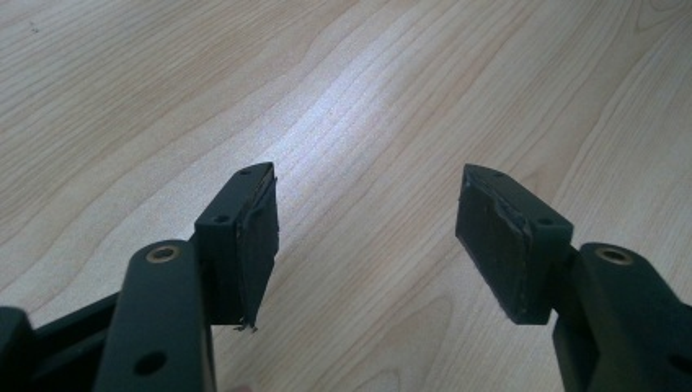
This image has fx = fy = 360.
Estimate the distance from the camera to pixel (299, 187). Tell me briefly. Looks like 6.0 inches.
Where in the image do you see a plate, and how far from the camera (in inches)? The camera can't see the plate from here.
Checking: how far is the counter at (123, 98) from my camera right now? Tell me briefly. Somewhere near 5.9 inches.
